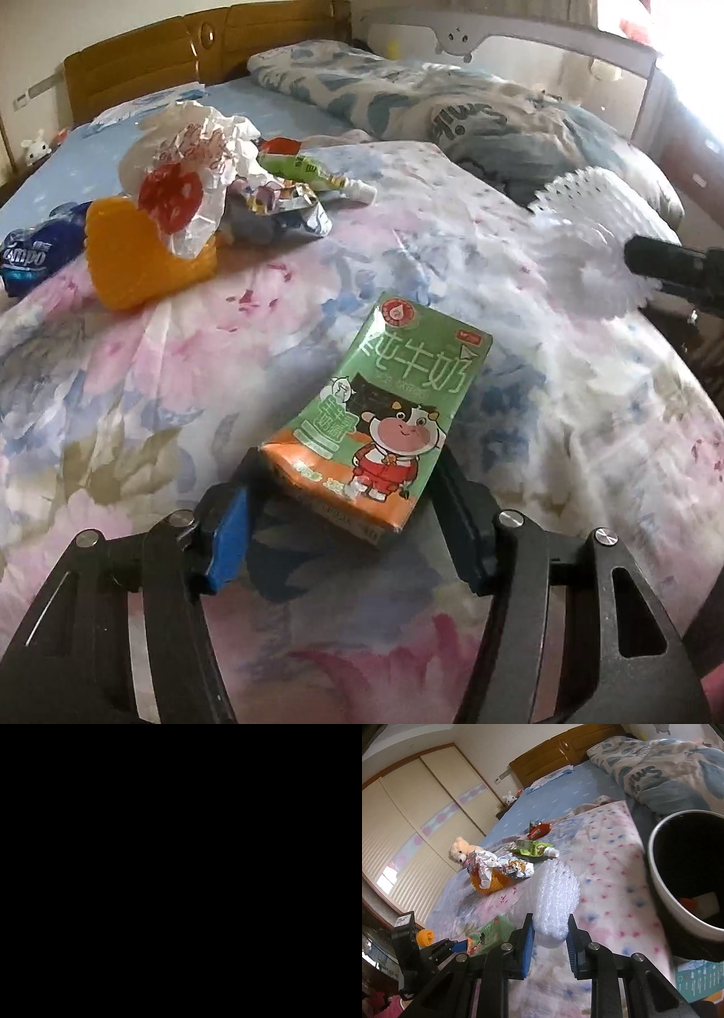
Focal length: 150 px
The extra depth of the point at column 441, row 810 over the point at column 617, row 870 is 134.7 cm.
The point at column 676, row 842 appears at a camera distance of 16.9 cm.
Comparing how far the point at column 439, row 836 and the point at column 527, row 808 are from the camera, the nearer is the point at column 527, row 808.
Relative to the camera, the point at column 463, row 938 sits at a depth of 28.3 cm.
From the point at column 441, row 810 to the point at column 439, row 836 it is 37.8 cm.
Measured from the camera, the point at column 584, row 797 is 68.8 cm away.
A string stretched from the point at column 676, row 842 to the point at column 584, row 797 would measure 61.4 cm.
